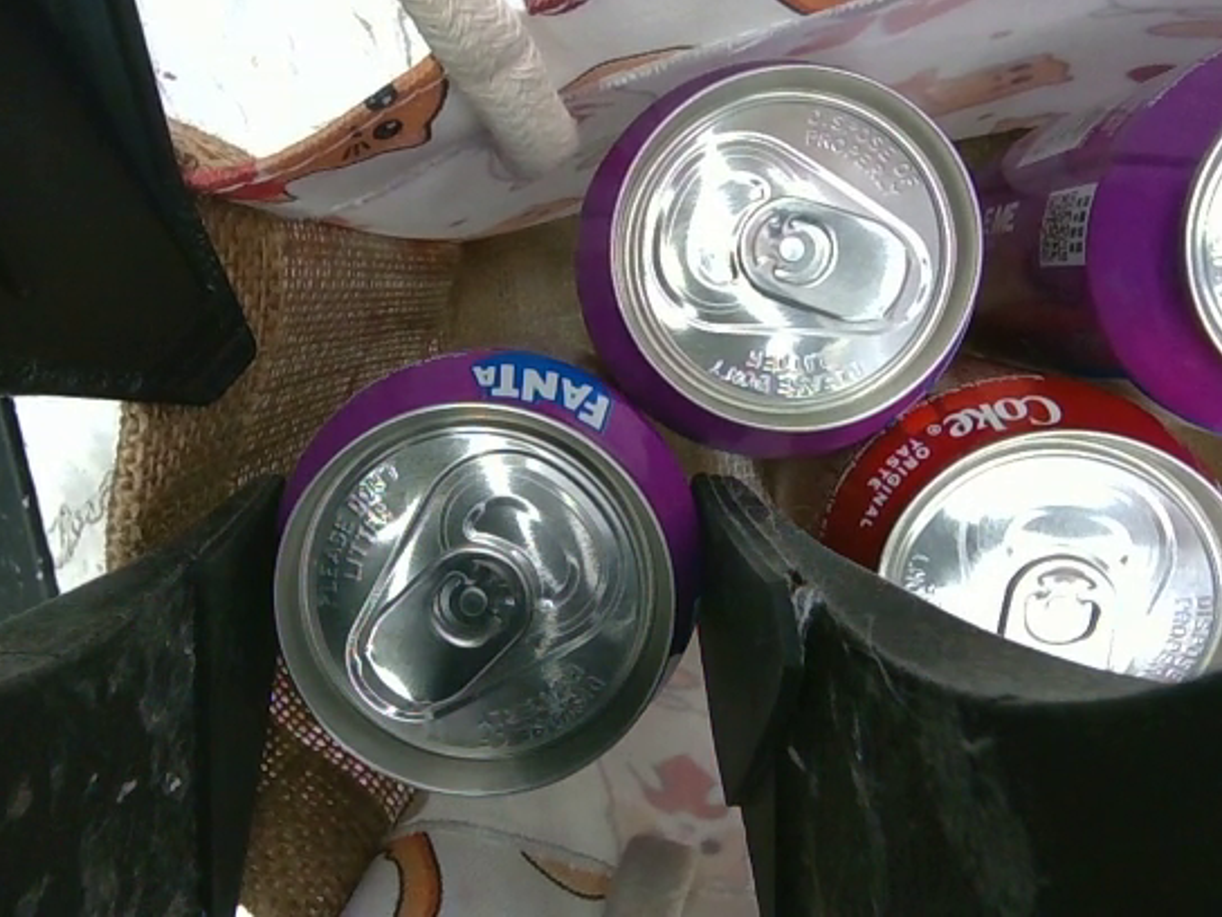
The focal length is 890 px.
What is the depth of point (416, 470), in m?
0.118
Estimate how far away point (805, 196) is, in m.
0.131
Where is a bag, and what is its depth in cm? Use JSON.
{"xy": [1016, 1], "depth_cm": 13.5}
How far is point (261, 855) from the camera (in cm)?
12.8
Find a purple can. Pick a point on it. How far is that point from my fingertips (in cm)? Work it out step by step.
Where the fingertips would meet: pixel (493, 490), depth ≈ 14.9 cm
Purple can: pixel (488, 574), depth ≈ 11.7 cm
Ahead = object depth - fingertip depth = 11.7 - 14.9 = -3.2 cm
Right of the fingertips ≈ 0.1 cm
Down from the fingertips ≈ 0.7 cm
Distance = sqrt(ahead^2 + right^2 + down^2) = sqrt((-3.2)^2 + 0.1^2 + 0.7^2) = 3.3 cm
